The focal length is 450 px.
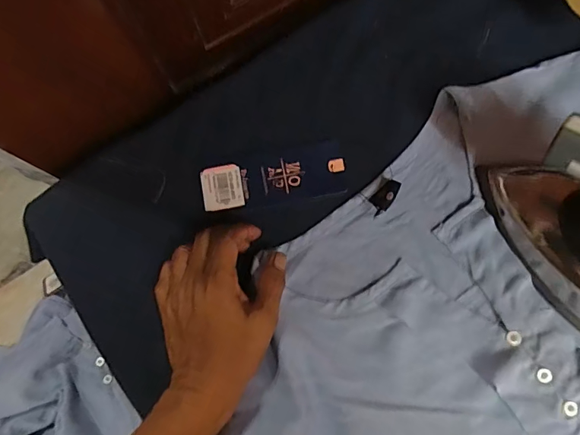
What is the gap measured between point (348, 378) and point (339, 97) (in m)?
0.229

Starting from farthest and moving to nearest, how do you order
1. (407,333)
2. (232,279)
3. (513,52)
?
(513,52)
(407,333)
(232,279)

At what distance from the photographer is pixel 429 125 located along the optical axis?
372mm

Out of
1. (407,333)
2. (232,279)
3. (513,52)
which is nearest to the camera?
(232,279)

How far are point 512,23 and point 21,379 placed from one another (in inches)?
26.70

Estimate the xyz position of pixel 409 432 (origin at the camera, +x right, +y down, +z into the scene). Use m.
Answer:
(0.089, 0.159, 0.330)

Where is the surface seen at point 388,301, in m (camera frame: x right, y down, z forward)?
(0.077, 0.066, 0.347)

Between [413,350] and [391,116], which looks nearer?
[413,350]

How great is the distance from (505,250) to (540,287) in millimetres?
37

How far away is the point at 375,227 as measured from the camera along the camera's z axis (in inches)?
14.03

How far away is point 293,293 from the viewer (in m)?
0.350

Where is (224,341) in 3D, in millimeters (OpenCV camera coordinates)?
(-44, 85, 305)

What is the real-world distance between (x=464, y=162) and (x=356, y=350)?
0.577 feet

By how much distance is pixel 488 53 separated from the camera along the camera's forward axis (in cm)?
38.4

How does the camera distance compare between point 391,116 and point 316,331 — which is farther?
point 391,116

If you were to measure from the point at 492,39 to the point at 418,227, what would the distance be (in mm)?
181

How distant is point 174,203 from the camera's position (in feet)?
1.183

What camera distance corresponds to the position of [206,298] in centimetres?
30.8

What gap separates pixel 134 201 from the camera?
1.186ft

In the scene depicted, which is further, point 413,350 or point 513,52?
point 513,52

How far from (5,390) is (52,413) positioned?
0.235 ft

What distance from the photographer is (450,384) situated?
1.101 ft

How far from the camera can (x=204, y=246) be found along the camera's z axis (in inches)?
12.89
